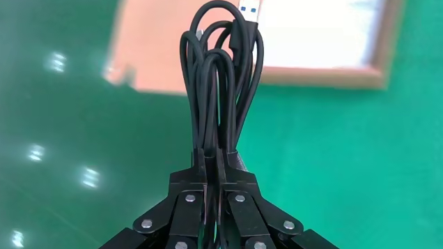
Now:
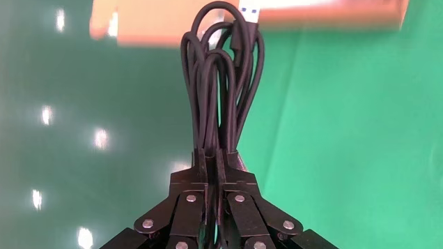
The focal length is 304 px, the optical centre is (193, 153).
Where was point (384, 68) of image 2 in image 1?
[372, 123]
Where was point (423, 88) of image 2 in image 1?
[407, 141]
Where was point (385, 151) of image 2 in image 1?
[378, 196]
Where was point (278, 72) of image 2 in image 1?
[278, 123]
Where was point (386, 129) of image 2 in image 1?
[377, 176]
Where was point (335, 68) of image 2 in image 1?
[329, 121]
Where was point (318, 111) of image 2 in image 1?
[315, 159]
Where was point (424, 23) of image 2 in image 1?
[403, 86]
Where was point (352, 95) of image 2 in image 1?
[346, 146]
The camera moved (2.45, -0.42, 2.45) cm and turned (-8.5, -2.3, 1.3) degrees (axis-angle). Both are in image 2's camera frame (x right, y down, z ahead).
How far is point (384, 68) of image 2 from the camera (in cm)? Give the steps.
Same point in image 1: (372, 123)
Lens distortion: small
With the camera's turn undone = (372, 123) rotated by (8.5, 2.3, -1.3) degrees = (393, 71)
Shift in x = 393 - 384 = 9 px, too small to triangulate
Depth by eye ~ 29.5 cm
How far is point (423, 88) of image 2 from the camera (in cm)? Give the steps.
Same point in image 1: (407, 141)
Lens distortion: small
With the camera's turn undone = (407, 141) rotated by (8.5, 2.3, -1.3) degrees = (429, 89)
Shift in x = 429 - 423 = 6 px, too small to triangulate
Depth by eye ~ 27.7 cm
